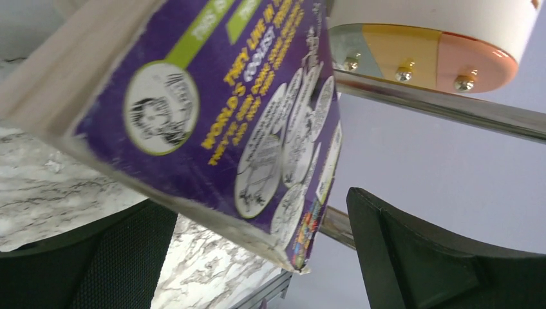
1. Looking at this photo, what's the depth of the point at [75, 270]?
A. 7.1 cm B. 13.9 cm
A
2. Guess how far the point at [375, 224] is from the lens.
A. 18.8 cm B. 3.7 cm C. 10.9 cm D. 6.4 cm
C
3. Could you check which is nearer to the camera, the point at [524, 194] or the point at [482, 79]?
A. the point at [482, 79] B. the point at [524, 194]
A
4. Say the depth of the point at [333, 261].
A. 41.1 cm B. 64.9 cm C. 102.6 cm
B
